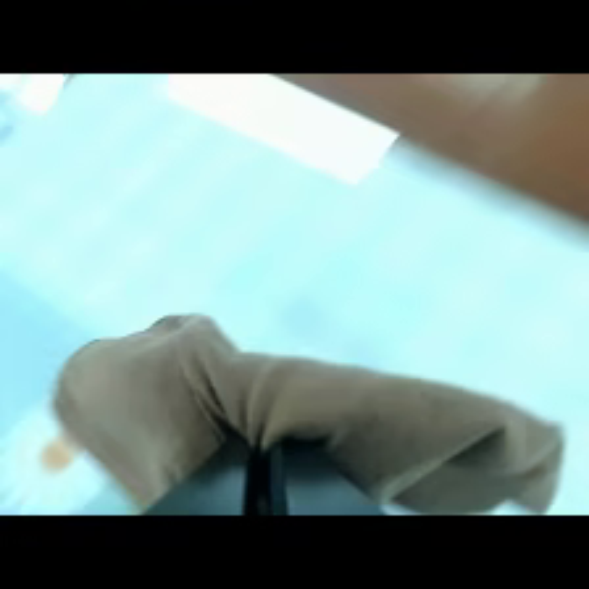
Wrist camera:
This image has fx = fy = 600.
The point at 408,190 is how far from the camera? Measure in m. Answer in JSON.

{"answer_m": 0.617}

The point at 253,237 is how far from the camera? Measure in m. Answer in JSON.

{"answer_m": 0.634}

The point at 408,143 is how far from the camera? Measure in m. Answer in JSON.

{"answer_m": 0.638}

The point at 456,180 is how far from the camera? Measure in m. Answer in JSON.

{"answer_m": 0.610}

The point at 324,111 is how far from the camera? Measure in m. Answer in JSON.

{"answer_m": 0.678}

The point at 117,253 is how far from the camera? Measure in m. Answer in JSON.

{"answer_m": 0.660}

